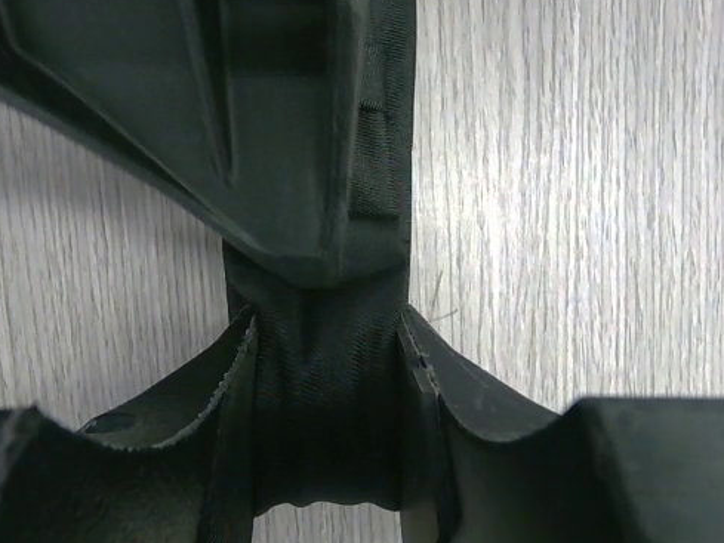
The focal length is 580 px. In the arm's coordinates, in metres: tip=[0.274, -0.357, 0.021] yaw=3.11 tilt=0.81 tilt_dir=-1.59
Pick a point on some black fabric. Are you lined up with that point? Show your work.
Black fabric: at (327, 349)
Going straight down, the gripper lands at: (334, 314)
Error right in the picture ≈ -0.002 m
Error up in the picture ≈ -0.008 m
Picture right, in the arm's axes = (cos(yaw), sin(yaw)) = (cos(3.11), sin(3.11)) = (-1.000, 0.032)
Picture up, in the arm's axes = (-sin(yaw), cos(yaw)) = (-0.032, -1.000)
Move = error right × picture right + error up × picture up = -0.002 × (-1.000, 0.032) + (-0.008) × (-0.032, -1.000) = (0.002, 0.008) m
Target = tip + move = (0.274, -0.357) + (0.002, 0.008) = (0.276, -0.349) m
Length of the move = √(0.002² + 0.008²) = 0.008 m
Lined up (within 0.02 m)? 0.008 < 0.02, so yes
